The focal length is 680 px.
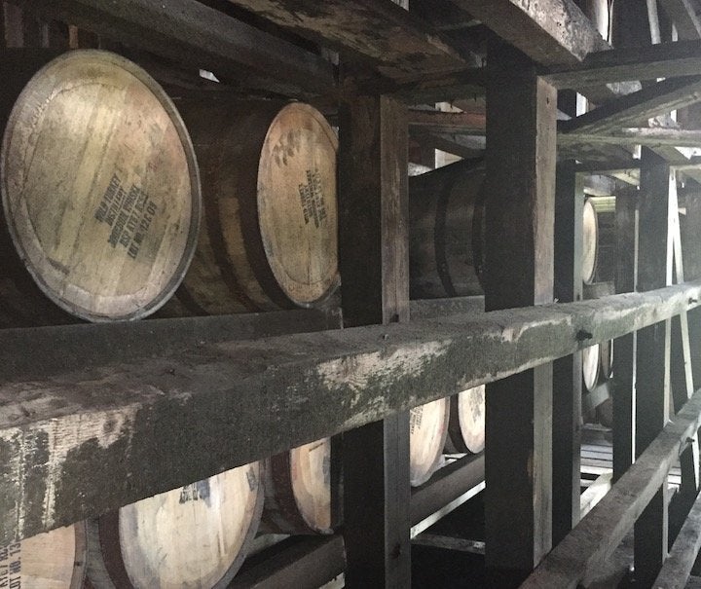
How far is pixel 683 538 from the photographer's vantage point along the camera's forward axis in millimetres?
4512

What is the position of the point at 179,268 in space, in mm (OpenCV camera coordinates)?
(-474, -73, 1899)

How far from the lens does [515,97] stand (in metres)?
2.27

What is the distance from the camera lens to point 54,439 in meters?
0.67

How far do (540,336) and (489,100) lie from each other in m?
0.91

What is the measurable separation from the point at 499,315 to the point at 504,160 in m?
0.74

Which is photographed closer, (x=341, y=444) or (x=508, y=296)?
(x=508, y=296)

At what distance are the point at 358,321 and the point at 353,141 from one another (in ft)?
2.28

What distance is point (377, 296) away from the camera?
263cm

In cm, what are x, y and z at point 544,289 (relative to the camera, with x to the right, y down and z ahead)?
(67, -2, 236)

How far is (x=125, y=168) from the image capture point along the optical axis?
1.76 meters

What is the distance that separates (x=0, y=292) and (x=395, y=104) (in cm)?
162

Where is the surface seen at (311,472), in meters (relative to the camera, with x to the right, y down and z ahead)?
(-0.16, 0.74, 2.85)

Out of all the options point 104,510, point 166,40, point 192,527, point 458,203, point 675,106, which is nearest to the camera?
point 104,510

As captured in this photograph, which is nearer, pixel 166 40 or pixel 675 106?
pixel 166 40

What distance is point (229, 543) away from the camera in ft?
7.98

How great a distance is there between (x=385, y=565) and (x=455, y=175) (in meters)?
1.94

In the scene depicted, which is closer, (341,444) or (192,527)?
(192,527)

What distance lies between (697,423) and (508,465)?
323 cm

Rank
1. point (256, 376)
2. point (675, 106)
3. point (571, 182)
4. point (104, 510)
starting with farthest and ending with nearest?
1. point (571, 182)
2. point (675, 106)
3. point (256, 376)
4. point (104, 510)

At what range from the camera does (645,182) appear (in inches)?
181

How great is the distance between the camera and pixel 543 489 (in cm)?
237

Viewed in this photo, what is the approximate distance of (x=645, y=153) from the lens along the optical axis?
450 cm
